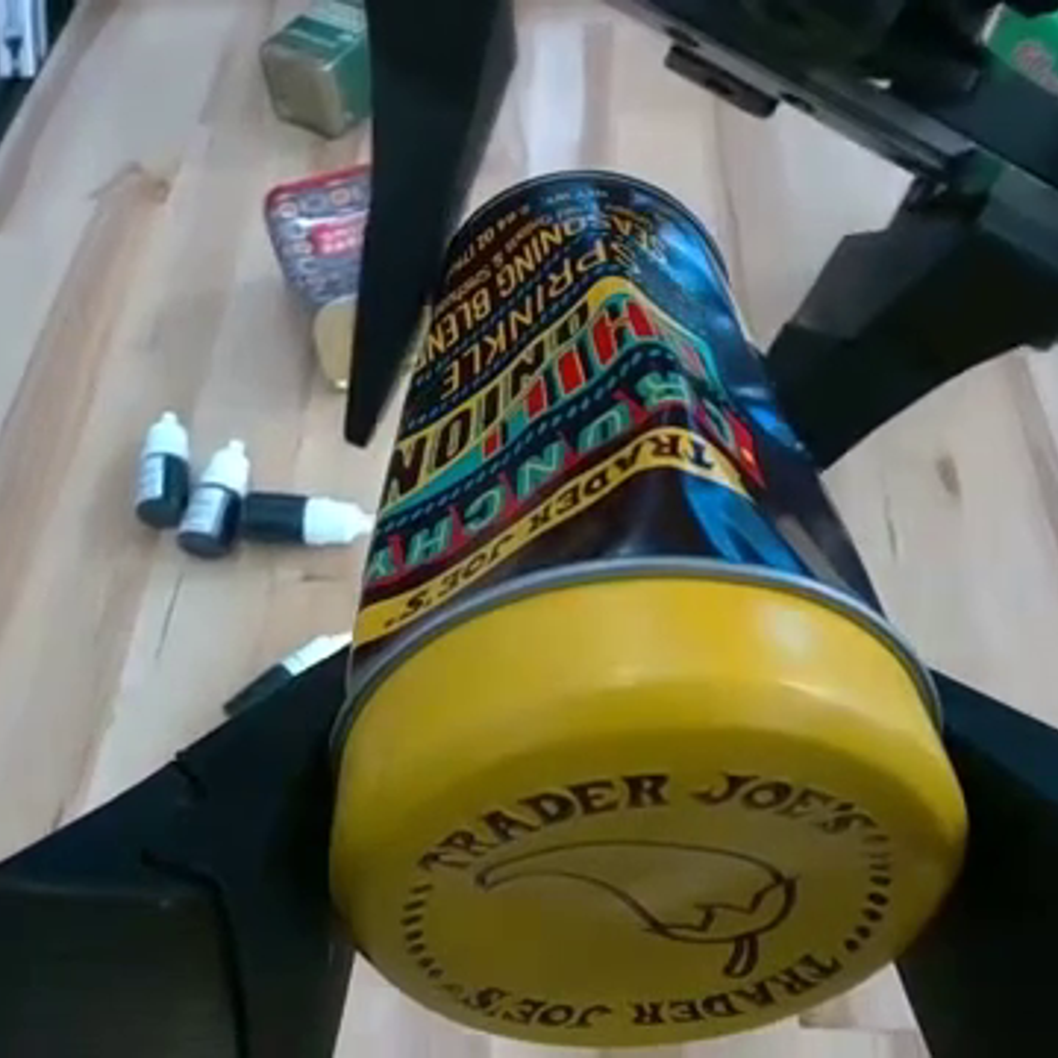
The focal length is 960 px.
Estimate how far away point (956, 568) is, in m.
0.35
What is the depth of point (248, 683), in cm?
32.6
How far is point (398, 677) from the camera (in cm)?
7.2
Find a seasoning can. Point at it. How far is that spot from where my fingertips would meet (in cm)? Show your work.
Where the fingertips would meet: at (628, 689), depth ≈ 10.9 cm
Seasoning can: at (648, 821), depth ≈ 6.6 cm
Forward = object depth - fingertip depth = 6.6 - 10.9 = -4.3 cm
Right of the fingertips ≈ -0.3 cm
Down from the fingertips ≈ 0.2 cm
Total distance = √(forward² + right² + down²) = √((-4.3)² + (-0.3)² + 0.2²) = 4.3 cm
